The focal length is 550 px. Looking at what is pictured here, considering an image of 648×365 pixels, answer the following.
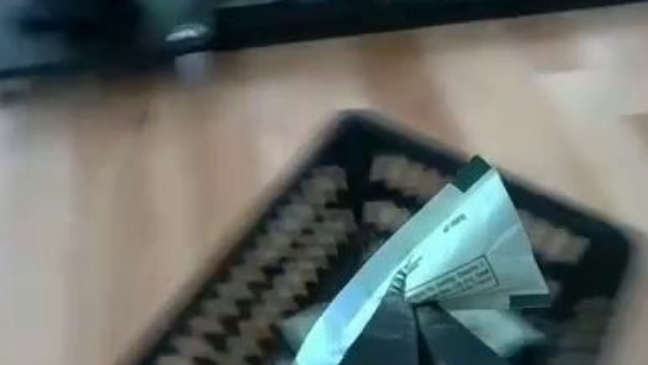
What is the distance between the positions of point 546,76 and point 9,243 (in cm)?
28.0

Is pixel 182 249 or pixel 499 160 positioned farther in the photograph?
pixel 499 160

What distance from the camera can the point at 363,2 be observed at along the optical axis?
316 millimetres

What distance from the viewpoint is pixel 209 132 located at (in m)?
0.284

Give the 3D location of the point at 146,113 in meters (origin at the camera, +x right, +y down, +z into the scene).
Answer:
(-0.091, -0.035, 0.294)

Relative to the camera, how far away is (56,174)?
269mm

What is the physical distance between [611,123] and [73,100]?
283mm

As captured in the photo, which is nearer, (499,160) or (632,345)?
(632,345)

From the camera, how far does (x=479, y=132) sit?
277 millimetres

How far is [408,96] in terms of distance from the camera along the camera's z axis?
29.7 cm

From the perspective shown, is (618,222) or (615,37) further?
(615,37)

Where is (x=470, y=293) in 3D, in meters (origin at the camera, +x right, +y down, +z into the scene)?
(0.030, 0.023, 0.109)

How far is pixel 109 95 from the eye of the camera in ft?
0.997

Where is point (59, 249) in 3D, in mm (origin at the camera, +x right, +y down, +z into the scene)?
(-113, 29, 241)

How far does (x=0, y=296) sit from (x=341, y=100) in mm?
182

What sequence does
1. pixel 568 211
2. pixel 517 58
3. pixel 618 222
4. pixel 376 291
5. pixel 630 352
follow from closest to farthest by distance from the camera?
pixel 376 291 < pixel 568 211 < pixel 630 352 < pixel 618 222 < pixel 517 58

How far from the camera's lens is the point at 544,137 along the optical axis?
27.2 cm

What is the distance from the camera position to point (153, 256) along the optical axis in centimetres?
23.7

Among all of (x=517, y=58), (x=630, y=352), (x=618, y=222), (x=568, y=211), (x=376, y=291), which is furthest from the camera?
(x=517, y=58)

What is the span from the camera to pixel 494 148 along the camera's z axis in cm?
27.0

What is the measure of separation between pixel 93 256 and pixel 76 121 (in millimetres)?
87

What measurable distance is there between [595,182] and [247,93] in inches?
7.23

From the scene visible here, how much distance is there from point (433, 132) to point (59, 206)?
182 millimetres
